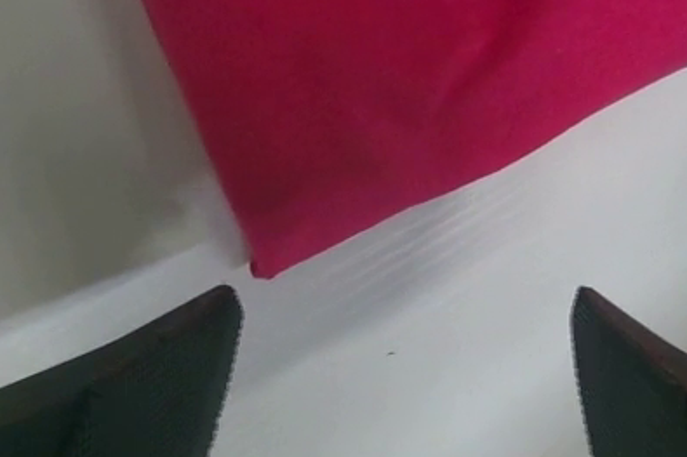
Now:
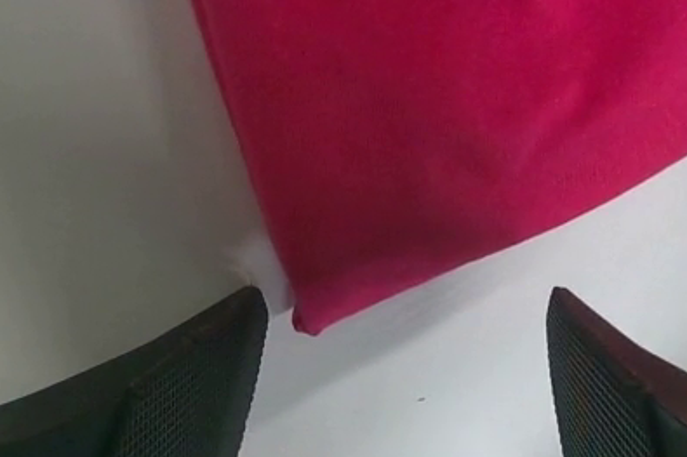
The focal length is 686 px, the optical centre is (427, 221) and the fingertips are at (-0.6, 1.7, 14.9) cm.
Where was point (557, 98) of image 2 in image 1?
[466, 45]
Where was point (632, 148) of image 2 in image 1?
[546, 94]
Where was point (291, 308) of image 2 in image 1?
[248, 261]
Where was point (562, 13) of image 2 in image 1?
out of view
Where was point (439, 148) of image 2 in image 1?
[362, 96]
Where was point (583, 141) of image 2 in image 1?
[496, 87]
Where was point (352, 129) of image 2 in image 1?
[285, 86]
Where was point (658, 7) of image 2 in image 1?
out of view
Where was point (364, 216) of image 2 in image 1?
[306, 169]
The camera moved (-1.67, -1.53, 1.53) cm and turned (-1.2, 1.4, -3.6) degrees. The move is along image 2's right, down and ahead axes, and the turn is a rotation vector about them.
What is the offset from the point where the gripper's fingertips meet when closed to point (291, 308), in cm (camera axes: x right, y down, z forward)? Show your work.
Same point in image 1: (248, 261)
Lens distortion: small
Corrected for the turn = (248, 261) rotated by (1.2, -1.4, 3.6) degrees = (228, 235)
Disparity in y = 235 − 308 = -73 px
Pixels from centre = 235 − 221 = 14 px
Depth = (focal length × move down − pixels from centre × move ahead) ÷ disparity = (686 × (-1.53) − 14 × 1.53) ÷ (-73) = (-1049.58 − 21.42) ÷ (-73) = -1071 ÷ (-73) = 14.7 cm
Right of the camera = (x − centre x) × depth ÷ focal length = (291 − 427) × 14.7 ÷ 686 = -2.9 cm
Down from the camera = (y − centre y) × depth ÷ focal length = (308 − 221) × 14.7 ÷ 686 = 1.9 cm
Offset = (right, down, depth) − fingertips = (-2.9, 1.9, 14.7) − (-0.6, 1.7, 14.9) = (-2.3, 0.2, -0.2) cm
If I closed now, would that point be between the fingertips? maybe
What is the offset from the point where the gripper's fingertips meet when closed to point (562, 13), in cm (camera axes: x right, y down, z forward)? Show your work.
Same point in image 1: out of view, so can't triangulate
Depth by eye ≈ 14.7 cm
Right of the camera = (x − centre x) × depth ÷ focal length = (562 − 427) × 14.7 ÷ 686 = 2.9 cm
Down from the camera = (y − centre y) × depth ÷ focal length = (13 − 221) × 14.7 ÷ 686 = -4.5 cm
Offset = (right, down, depth) − fingertips = (2.9, -4.5, 14.7) − (-0.6, 1.7, 14.9) = (3.5, -6.2, -0.2) cm
If I closed now, would that point be between the fingertips? no
